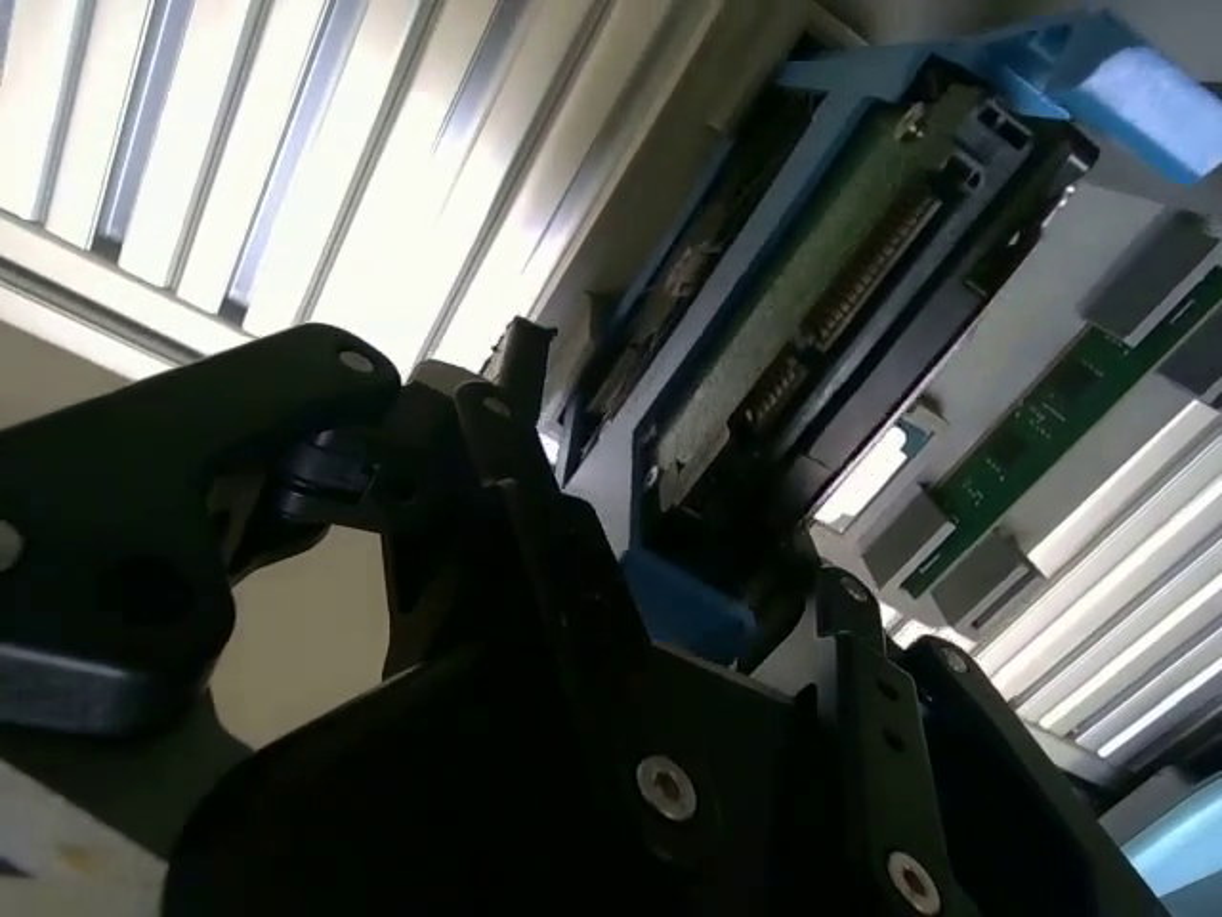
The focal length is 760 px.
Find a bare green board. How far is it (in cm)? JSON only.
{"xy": [1100, 367], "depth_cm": 23.3}
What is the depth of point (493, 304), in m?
0.245
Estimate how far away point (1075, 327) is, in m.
0.238
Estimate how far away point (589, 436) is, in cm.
17.3
